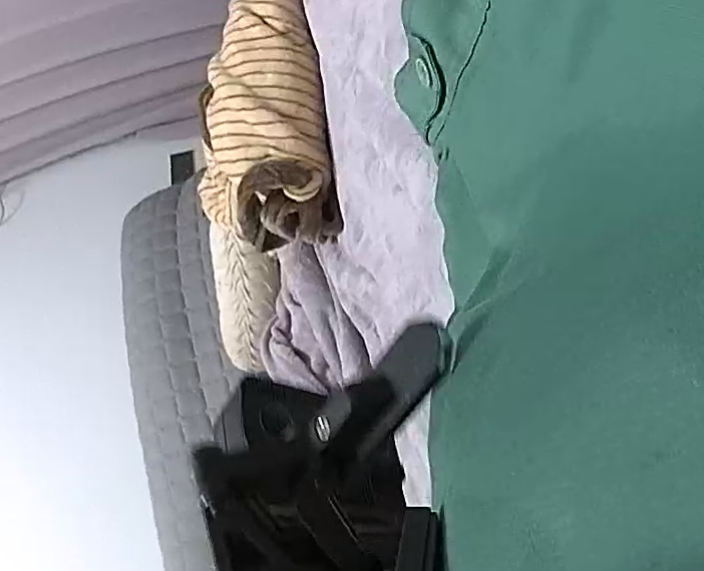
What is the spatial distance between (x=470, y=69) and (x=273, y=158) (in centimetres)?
53.9

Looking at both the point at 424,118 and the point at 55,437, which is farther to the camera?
the point at 55,437

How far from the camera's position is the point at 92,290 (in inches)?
75.12

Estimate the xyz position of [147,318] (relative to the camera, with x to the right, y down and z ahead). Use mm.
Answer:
(-565, 76, 1659)

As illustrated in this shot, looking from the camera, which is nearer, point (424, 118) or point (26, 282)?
point (424, 118)

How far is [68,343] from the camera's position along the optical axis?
1800 mm

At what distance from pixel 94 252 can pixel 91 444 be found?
0.681m

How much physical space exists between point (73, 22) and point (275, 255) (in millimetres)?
1253

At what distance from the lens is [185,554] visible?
1.280 m

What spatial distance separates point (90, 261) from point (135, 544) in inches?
37.67

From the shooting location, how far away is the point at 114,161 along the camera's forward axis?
2.235 m

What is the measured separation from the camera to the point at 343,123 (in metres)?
0.654

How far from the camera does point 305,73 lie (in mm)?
765

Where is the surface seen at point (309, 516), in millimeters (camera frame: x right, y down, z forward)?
(-14, 66, 172)

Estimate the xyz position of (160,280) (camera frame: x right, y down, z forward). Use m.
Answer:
(-0.536, -0.023, 1.696)

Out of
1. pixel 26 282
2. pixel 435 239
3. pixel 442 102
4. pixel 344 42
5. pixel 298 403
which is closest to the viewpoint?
pixel 298 403

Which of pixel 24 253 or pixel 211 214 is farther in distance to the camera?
pixel 24 253

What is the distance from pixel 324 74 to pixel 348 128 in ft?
0.417

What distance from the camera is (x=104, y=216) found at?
2083 mm

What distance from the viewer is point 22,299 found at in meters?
1.912

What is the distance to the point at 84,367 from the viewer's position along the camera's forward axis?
1.751m

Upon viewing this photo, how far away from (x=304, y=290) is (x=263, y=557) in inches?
31.26

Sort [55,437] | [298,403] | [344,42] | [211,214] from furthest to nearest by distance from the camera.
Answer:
1. [55,437]
2. [211,214]
3. [344,42]
4. [298,403]
